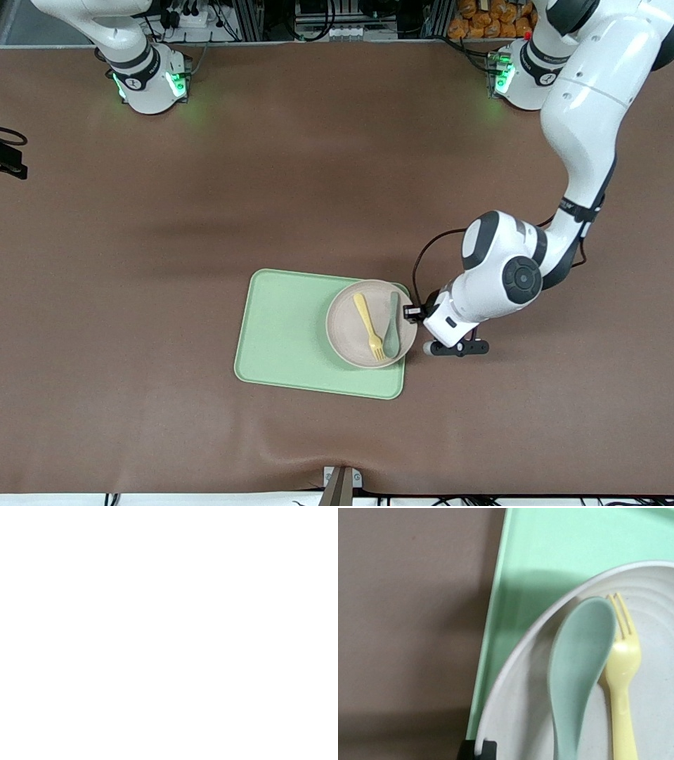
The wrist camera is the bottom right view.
If you measured from the camera, would the spoon at pixel (577, 675) or the tray at pixel (574, 525) be closer? The spoon
What's the straight distance from the fork at pixel (624, 708) over to the spoon at pixel (577, 675)? I need it in centimetres. No need to be exact. Say it as you would aloud. Five centimetres
What distance is pixel (641, 640) from the camera at? I need it in centimetres. No need to be exact. Say it as you would aloud. Twenty centimetres
Camera-to-fork at pixel (624, 708) range? I need it in centimetres. No need to be exact. Say it as you would aloud. Twenty centimetres
What's the 3D distance the tray at pixel (574, 525) to pixel (606, 723)? I need it in centimetres. No need to be exact. Say it as you would aloud. Thirteen centimetres
What's the z-distance of pixel (597, 664) from the camera? I need it in centimetres. No need to be exact. Say it as you would aloud. Eighteen centimetres
